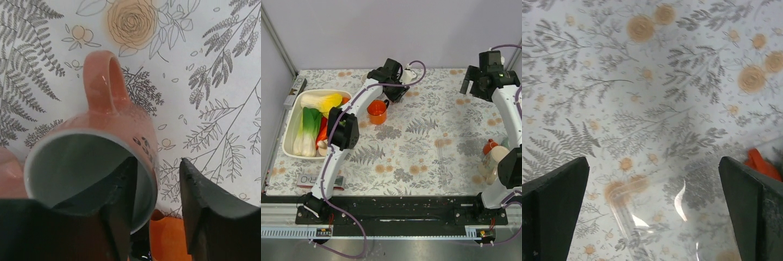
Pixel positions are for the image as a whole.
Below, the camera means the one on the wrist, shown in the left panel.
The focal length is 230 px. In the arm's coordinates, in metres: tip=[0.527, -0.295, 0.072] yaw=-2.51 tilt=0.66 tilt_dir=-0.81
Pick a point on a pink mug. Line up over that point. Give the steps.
Pink mug: pixel (103, 114)
Spot straight below the gripper: (165, 141)
Error right in the picture ≈ -0.027 m
Error up in the picture ≈ 0.032 m
Picture right, in the arm's axes = (cos(yaw), sin(yaw)) = (cos(-2.51), sin(-2.51)) = (-0.807, -0.590)
Picture up, in the arm's axes = (-sin(yaw), cos(yaw)) = (0.590, -0.807)
Move = error right × picture right + error up × picture up = -0.027 × (-0.807, -0.590) + 0.032 × (0.590, -0.807) = (0.041, -0.010) m
New position = tip + move = (0.527, -0.295) + (0.041, -0.010) = (0.568, -0.305) m
Length of the move = √(0.041² + (-0.010)²) = 0.042 m
Lined up before moving (within 0.02 m)? 0.042 ≥ 0.02, so no
